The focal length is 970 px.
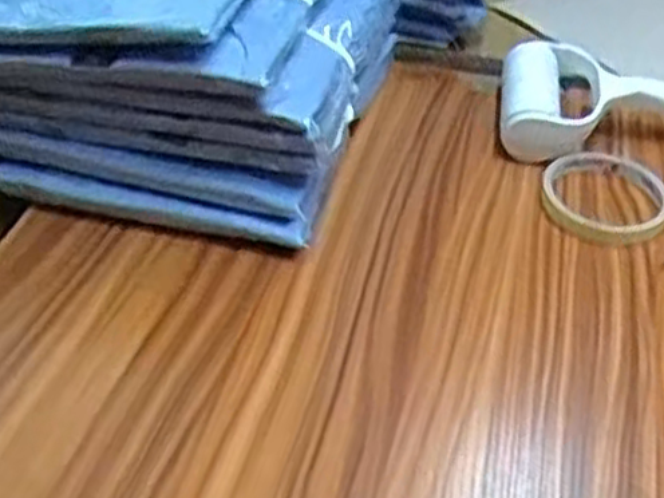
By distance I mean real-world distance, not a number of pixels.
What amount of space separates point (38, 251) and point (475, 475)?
0.982ft

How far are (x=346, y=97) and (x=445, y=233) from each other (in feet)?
0.366

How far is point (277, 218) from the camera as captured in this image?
0.591 meters

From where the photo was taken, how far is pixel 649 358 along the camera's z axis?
1.761ft

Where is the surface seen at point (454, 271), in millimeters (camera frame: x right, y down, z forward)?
(75, 14, 592)

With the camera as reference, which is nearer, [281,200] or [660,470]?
[660,470]

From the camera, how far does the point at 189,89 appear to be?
1.813 feet

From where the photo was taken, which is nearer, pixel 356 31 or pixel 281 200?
pixel 281 200

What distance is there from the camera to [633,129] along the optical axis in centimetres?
72.6

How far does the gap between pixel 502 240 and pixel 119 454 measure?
0.277 metres

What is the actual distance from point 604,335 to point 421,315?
106mm

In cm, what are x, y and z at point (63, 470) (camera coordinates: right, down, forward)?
(-12.9, 10.6, 47.1)

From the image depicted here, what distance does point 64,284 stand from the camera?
578 millimetres

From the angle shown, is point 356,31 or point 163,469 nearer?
point 163,469

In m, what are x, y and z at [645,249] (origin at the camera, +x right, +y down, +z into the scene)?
(0.199, 0.000, 0.606)

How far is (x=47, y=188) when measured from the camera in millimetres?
617

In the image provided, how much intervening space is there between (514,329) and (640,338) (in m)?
0.071

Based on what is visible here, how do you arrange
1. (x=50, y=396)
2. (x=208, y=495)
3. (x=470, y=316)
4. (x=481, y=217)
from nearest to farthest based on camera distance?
(x=208, y=495) → (x=50, y=396) → (x=470, y=316) → (x=481, y=217)

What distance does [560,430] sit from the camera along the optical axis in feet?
1.621

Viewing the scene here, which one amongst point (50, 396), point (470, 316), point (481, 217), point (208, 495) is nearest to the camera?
point (208, 495)

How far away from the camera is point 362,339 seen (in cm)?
54.4

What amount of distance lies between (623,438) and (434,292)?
0.462ft

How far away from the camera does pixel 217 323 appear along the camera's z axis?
55.7cm
